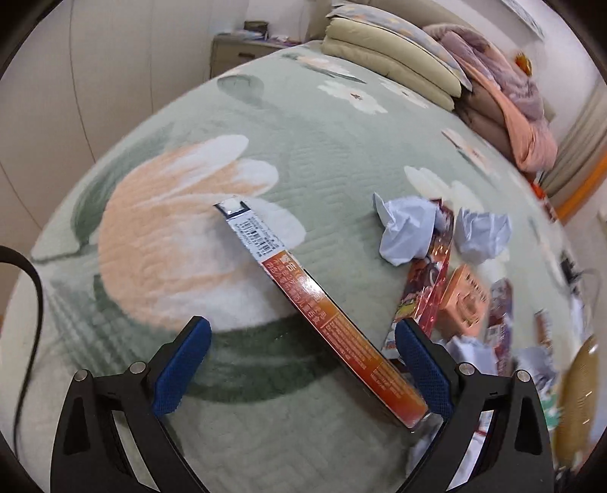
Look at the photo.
Teleop here, how wide is the orange box so I can set the jaws (centimeters)? Return JSON.
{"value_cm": 1.5}
In this picture, how far from the camera is the orange box (centimeters)? Return JSON.
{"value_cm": 10.0}
